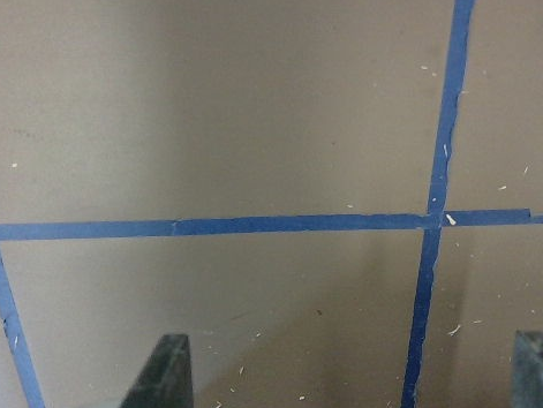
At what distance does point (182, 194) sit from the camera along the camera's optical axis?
284 mm

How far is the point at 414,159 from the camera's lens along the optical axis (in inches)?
10.87

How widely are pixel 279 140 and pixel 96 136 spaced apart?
3.52 inches

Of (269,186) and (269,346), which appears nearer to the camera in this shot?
(269,186)

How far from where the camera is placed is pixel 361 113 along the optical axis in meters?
0.27

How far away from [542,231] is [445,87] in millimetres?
107

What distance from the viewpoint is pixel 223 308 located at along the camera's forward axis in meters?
0.32

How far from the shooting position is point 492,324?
326 millimetres

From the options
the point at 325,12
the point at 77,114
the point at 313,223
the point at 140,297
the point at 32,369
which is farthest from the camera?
the point at 32,369

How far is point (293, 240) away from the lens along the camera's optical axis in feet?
0.97

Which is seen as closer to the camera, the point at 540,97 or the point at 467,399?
the point at 540,97

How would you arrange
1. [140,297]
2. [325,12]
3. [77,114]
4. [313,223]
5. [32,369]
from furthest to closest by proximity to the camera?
[32,369] → [140,297] → [313,223] → [77,114] → [325,12]

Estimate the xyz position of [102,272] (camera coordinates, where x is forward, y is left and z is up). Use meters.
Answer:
(0.306, 0.093, -0.038)

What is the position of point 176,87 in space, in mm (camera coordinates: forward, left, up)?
(259, 45, 55)

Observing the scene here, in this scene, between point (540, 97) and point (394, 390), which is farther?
point (394, 390)

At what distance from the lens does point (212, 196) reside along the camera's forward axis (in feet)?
0.94

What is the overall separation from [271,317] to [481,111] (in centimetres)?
16.5

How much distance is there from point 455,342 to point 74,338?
0.762 ft

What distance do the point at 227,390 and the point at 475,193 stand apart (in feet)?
0.64

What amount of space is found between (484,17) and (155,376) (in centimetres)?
21.5

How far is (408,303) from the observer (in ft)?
1.04

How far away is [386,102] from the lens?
262 millimetres

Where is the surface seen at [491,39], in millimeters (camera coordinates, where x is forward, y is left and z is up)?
(249, -104, 78)
